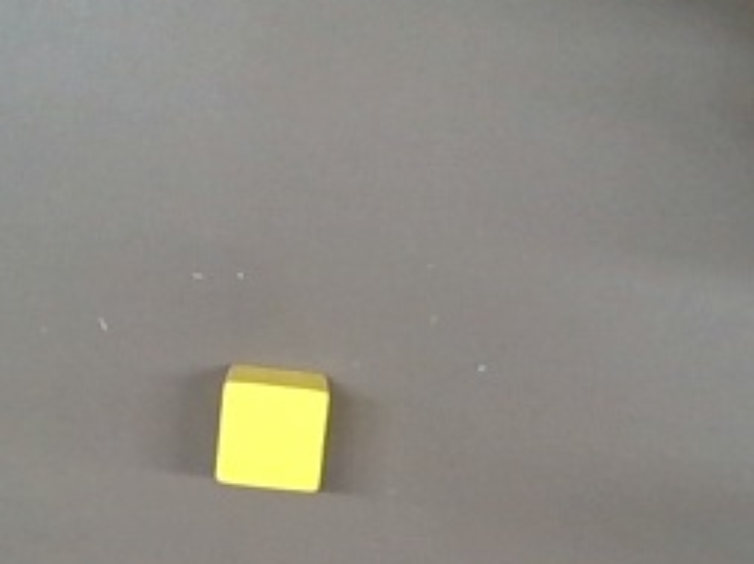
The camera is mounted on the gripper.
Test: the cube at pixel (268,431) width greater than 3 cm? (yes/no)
yes

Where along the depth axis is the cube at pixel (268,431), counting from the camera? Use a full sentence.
The cube at pixel (268,431) sits 548 mm from the camera.

